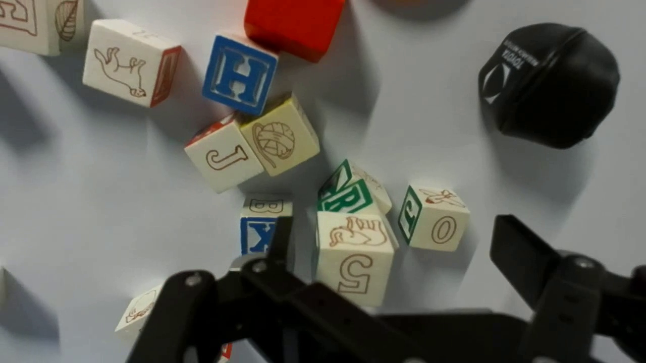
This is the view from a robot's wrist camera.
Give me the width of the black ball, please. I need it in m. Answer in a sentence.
The black ball has a width of 0.061 m.
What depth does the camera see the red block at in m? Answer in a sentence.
The distance between the lens and the red block is 0.161 m.
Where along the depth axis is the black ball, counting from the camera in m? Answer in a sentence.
Measured from the camera, the black ball is 0.165 m away.
